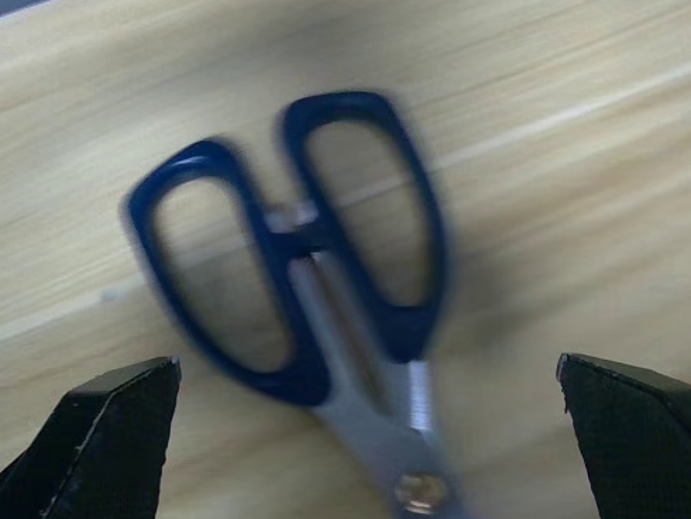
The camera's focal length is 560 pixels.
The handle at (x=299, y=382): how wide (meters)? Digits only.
0.037

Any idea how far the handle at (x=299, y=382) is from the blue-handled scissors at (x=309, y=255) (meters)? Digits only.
0.034

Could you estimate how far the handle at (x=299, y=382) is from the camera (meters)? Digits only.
0.135

